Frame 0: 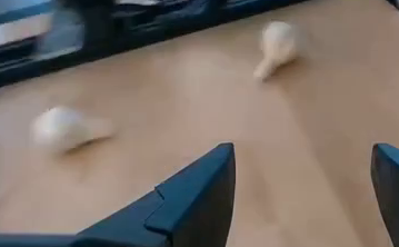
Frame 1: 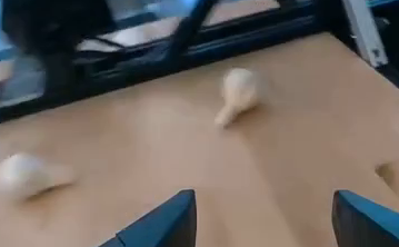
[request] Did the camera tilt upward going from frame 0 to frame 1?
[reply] yes
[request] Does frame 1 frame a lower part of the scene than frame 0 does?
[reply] no
